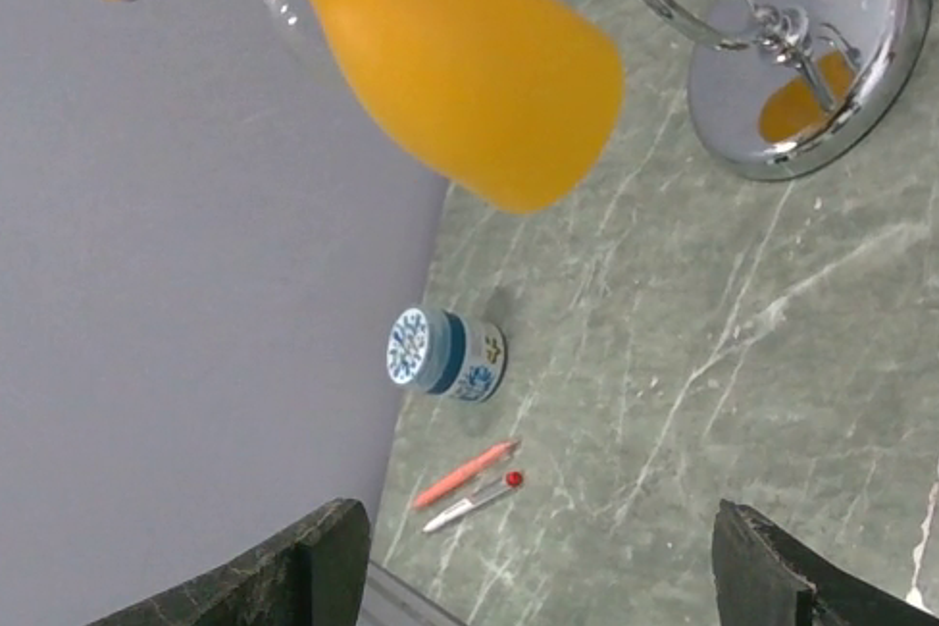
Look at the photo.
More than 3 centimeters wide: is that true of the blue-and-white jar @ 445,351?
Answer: yes
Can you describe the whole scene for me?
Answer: The camera looks at a grey-green, marble-patterned surface with white veins, next to a plain grey area. On the surface are a small blue-and-white container, two pens and a round, shiny metal object, and a large orange object is close to the camera at the top. Two dark gripper fingers show at the bottom of the view.
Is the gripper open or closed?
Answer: The gripper is open, with a wide gap between its two fingers.
